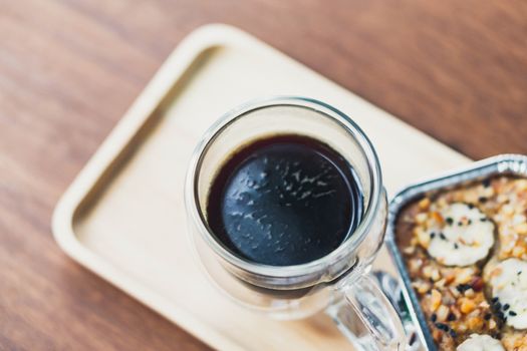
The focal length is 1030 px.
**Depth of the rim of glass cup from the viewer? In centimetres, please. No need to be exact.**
roughly 43 centimeters

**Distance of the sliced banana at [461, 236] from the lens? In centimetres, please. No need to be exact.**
roughly 46 centimeters

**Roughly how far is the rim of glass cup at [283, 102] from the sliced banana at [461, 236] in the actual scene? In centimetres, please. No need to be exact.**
roughly 10 centimeters

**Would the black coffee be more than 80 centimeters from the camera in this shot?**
no

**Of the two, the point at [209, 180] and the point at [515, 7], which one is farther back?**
the point at [515, 7]

